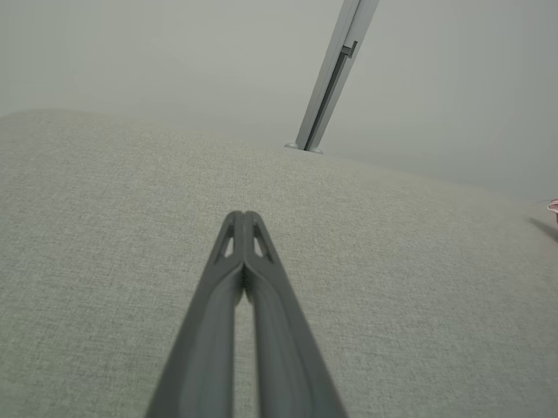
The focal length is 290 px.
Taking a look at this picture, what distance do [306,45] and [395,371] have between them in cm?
63.4

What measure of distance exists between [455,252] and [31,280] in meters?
0.379

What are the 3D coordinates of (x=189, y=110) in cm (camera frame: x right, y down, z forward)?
(-22.8, -25.4, 70.2)

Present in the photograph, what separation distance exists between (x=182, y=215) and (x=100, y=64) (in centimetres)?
61.6

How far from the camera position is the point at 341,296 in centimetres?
23.2

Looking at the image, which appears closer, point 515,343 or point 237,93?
point 515,343

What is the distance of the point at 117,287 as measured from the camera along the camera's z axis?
0.185 m

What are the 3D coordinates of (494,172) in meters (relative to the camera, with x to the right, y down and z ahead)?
(0.605, -0.105, 0.839)

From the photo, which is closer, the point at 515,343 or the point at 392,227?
the point at 515,343

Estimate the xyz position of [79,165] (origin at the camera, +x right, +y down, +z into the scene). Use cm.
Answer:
(-20.8, -4.5, 27.4)

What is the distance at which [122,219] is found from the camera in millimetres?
231

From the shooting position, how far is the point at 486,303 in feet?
0.891

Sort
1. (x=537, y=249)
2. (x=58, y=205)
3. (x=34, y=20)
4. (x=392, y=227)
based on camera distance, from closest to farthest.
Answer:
1. (x=58, y=205)
2. (x=392, y=227)
3. (x=537, y=249)
4. (x=34, y=20)

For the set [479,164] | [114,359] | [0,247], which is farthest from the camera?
[479,164]

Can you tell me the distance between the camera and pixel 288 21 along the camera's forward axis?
1.937ft

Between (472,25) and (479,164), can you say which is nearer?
(472,25)

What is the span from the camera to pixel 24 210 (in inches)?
8.40

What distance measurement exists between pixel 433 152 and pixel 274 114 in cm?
44.1

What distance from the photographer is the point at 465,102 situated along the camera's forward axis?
2.338ft

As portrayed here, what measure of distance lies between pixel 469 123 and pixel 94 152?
835 mm

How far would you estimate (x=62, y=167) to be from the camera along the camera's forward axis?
0.875ft

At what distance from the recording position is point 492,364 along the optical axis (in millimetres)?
228

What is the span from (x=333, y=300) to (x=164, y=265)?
13.2 centimetres
